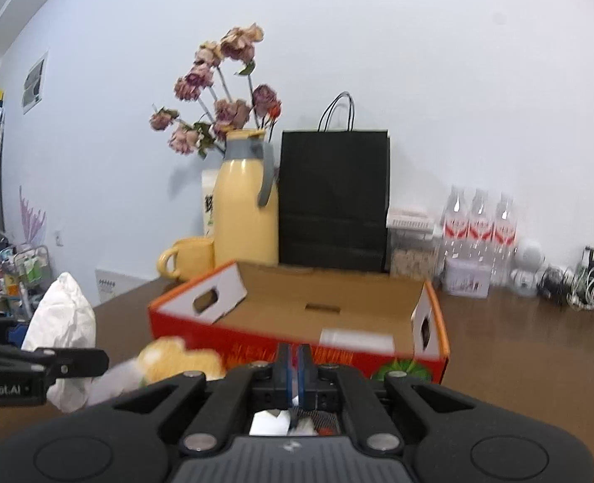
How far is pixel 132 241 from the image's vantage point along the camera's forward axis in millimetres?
1098

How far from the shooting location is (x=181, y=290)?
0.390m

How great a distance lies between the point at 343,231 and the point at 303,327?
11.65 inches

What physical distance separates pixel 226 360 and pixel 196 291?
0.469 feet

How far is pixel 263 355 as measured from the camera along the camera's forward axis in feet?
0.957

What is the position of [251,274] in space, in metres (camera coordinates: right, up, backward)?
(-0.080, -0.057, -0.536)

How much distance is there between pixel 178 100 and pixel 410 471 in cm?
109.6

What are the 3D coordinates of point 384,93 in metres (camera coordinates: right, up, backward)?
(0.217, 0.377, -0.697)

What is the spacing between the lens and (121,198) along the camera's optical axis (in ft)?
3.551

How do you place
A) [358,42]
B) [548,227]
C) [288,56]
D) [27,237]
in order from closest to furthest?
[548,227] < [358,42] < [288,56] < [27,237]

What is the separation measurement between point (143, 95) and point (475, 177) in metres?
1.104

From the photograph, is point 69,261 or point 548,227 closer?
point 548,227

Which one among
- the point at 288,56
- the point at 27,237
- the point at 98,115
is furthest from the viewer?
the point at 27,237

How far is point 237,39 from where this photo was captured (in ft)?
1.581

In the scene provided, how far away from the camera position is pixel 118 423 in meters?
0.051

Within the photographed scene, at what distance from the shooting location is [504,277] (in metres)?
0.630

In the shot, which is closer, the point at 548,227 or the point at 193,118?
the point at 548,227

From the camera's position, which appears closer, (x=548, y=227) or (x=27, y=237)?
(x=548, y=227)

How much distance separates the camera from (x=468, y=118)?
633mm

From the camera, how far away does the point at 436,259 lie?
61.5 centimetres

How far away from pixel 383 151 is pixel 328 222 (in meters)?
0.200

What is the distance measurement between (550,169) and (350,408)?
83.1 centimetres

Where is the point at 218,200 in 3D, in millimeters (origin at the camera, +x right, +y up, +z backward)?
(-159, 86, -620)
